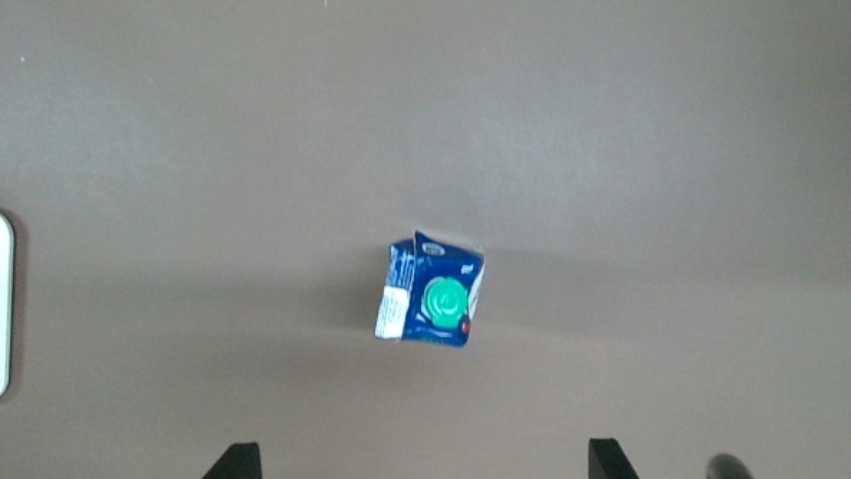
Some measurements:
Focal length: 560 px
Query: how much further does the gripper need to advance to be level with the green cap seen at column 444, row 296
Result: The green cap seen at column 444, row 296 is 31.1 cm ahead.
